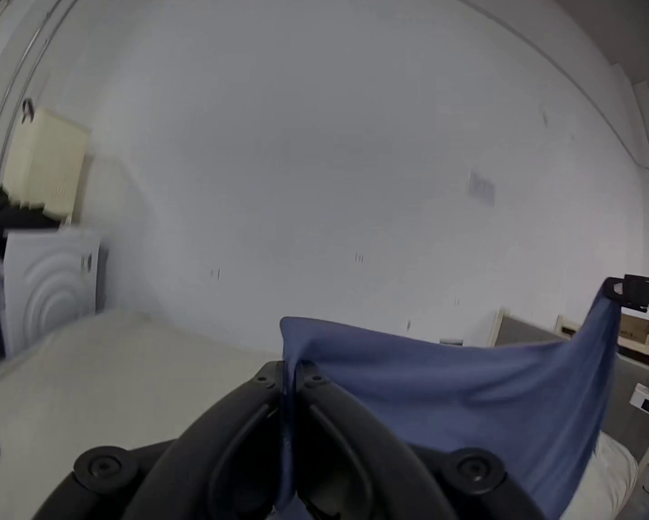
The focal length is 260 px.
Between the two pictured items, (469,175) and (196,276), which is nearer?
(196,276)

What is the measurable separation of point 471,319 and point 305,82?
1571mm

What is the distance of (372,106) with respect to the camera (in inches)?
45.77

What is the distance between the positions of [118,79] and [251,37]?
0.857 meters

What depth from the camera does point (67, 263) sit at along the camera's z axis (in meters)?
0.682

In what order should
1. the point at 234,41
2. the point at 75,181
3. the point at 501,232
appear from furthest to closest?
1. the point at 501,232
2. the point at 234,41
3. the point at 75,181

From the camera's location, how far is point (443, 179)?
124.7 centimetres

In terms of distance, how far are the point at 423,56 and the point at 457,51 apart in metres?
0.330

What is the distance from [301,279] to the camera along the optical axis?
1175mm

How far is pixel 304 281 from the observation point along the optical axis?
117.7 cm

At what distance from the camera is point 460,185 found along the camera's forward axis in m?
1.265

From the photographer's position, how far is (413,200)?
1229 millimetres

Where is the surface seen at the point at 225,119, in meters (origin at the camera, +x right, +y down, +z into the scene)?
(-0.467, -0.691, 1.069)

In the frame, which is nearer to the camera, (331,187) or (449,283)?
(331,187)

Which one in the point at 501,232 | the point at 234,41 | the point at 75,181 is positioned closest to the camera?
the point at 75,181

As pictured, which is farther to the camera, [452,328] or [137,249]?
[452,328]

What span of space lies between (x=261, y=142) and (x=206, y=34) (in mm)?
853

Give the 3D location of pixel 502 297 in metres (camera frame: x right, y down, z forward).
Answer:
(1.106, 0.235, 1.354)

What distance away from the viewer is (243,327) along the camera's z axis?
3.778ft

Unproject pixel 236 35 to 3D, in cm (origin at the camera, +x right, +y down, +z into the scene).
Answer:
(-45.5, -128.2, 102.5)

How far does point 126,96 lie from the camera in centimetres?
96.8

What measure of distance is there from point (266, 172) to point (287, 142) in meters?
0.176

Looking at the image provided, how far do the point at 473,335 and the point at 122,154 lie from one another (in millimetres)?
2226
